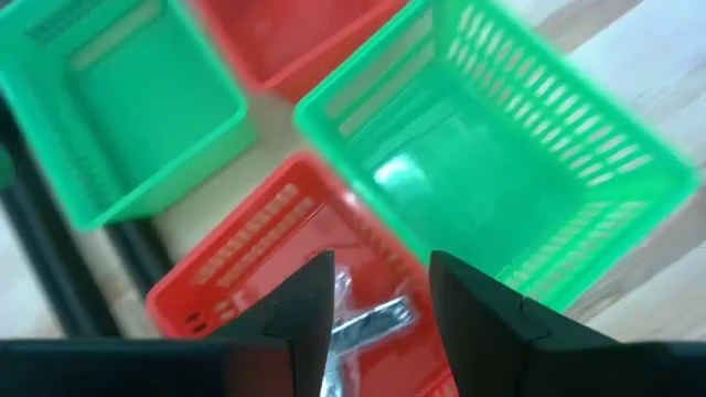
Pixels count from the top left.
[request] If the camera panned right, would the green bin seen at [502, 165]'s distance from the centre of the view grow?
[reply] no
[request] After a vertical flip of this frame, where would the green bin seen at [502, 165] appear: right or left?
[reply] right
